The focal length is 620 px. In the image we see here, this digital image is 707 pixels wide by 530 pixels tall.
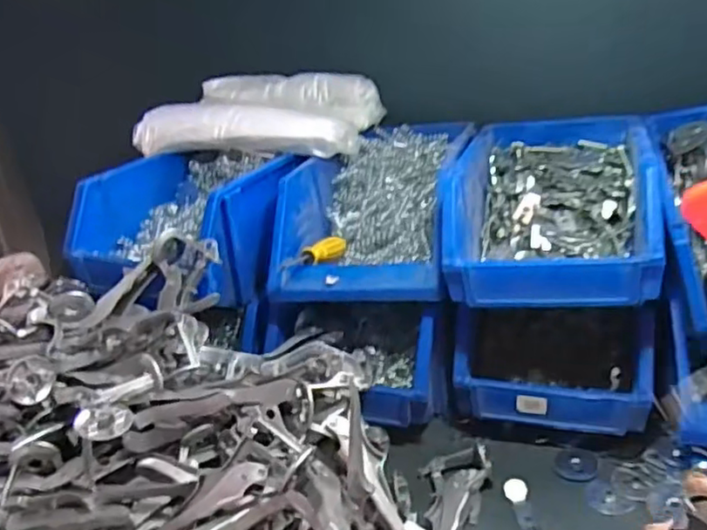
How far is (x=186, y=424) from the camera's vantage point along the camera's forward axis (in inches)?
23.59

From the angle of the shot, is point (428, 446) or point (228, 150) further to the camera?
point (228, 150)

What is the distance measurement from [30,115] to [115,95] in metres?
0.18

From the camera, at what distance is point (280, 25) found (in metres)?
1.38

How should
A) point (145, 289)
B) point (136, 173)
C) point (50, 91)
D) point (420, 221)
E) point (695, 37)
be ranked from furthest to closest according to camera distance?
point (50, 91) > point (695, 37) > point (136, 173) > point (420, 221) > point (145, 289)

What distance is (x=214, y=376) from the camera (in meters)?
0.63

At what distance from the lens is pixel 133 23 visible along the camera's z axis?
51.94 inches

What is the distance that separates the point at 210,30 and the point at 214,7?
49mm

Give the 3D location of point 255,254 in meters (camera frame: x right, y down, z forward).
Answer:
(-0.116, -0.012, 0.752)

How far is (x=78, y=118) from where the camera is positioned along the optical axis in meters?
1.29

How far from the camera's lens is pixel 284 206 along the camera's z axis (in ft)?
2.33

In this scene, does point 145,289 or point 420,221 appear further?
point 420,221

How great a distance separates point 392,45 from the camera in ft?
4.26

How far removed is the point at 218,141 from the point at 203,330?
28.8 centimetres

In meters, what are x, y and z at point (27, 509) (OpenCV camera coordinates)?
(-0.274, 0.206, 0.544)

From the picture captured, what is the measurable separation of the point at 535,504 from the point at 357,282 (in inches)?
10.95

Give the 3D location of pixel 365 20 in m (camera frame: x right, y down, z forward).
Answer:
(0.027, -0.518, 1.317)

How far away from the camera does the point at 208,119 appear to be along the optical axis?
2.772ft

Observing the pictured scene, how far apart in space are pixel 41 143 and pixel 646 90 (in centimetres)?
117.2

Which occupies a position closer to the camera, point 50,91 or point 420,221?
point 420,221

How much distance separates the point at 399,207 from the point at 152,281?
0.30m

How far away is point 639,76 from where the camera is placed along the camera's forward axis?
1134 mm

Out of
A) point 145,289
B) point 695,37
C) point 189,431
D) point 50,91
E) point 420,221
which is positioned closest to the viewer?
point 189,431
